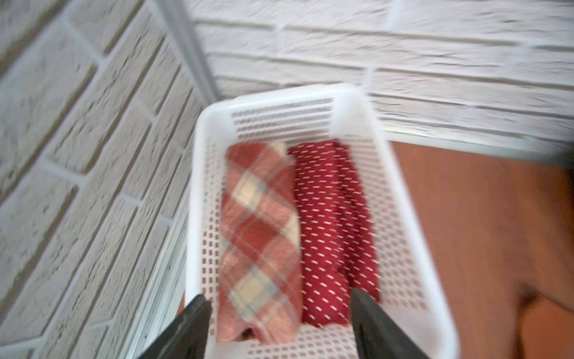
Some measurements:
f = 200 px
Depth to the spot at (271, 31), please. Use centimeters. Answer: 31 cm
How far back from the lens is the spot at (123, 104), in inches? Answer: 10 in
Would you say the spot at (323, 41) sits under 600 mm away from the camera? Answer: Yes
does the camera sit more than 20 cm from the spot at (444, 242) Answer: Yes
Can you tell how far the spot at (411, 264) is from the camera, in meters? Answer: 0.22 m
